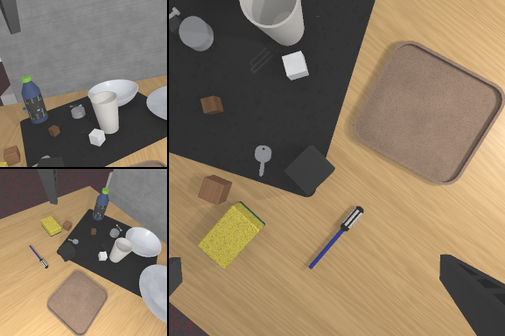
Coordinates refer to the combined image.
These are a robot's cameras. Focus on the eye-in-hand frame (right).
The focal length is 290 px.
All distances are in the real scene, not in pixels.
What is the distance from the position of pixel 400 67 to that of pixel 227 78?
0.874ft

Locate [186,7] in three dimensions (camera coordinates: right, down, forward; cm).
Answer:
(-23.4, -24.9, 43.4)

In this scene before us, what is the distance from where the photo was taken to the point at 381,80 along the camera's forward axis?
432 mm

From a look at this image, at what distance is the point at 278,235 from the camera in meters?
0.467

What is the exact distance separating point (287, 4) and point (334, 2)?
0.232 feet

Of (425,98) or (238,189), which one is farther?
(238,189)

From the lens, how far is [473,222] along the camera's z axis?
0.451m

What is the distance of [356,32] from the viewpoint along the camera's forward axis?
427 mm

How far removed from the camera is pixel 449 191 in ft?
1.468

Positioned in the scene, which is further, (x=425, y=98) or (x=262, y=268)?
(x=262, y=268)

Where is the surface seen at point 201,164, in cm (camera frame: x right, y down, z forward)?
(-22.2, -0.5, 46.1)

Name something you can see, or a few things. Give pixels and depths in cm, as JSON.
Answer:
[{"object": "sponge", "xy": [231, 235], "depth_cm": 43.4}, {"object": "cube", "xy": [310, 170], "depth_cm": 40.0}, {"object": "key", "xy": [262, 157], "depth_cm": 44.9}, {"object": "screwdriver", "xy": [344, 228], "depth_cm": 44.6}, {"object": "tray", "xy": [428, 113], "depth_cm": 43.4}, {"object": "cup", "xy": [276, 15], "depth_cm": 42.2}]

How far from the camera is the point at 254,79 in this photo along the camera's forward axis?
44.0cm

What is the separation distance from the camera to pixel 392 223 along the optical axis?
457mm

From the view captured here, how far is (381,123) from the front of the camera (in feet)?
1.439

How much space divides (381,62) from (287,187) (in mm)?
240

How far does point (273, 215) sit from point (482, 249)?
33.1 cm
